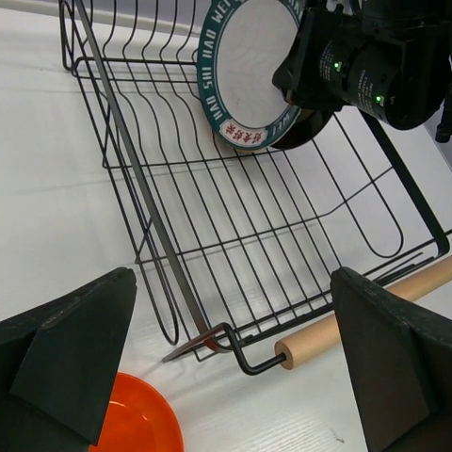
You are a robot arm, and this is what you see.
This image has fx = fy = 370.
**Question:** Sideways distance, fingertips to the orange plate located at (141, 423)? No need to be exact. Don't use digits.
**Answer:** Nine centimetres to the left

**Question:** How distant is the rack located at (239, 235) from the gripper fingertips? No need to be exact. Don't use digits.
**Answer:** Thirty-two centimetres

